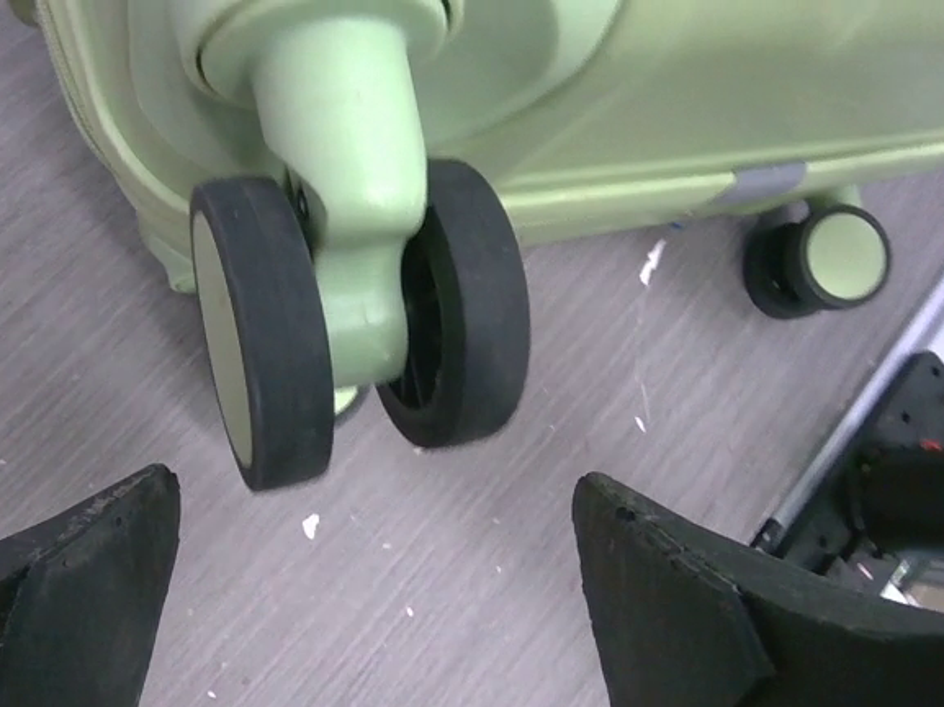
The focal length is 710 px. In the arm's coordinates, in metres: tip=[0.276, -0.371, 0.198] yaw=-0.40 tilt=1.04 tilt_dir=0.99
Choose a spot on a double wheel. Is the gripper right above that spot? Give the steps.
Double wheel: at (817, 262)
Spot straight below the gripper: (260, 489)
Offset right in the image ≈ 0.274 m
Offset up in the image ≈ 0.117 m
Image right, in the arm's axes = (cos(yaw), sin(yaw)) = (cos(-0.40), sin(-0.40)) = (0.921, -0.389)
Image up, in the arm's axes = (-sin(yaw), cos(yaw)) = (0.389, 0.921)
Move = offset right × image right + offset up × image up = 0.274 × (0.921, -0.389) + 0.117 × (0.389, 0.921) = (0.298, 0.001) m
New position = tip + move = (0.276, -0.371) + (0.298, 0.001) = (0.574, -0.370) m
Distance to move = √(0.298² + 0.001²) = 0.298 m
Lined up (within 0.02 m)? 0.298 ≥ 0.02, so no
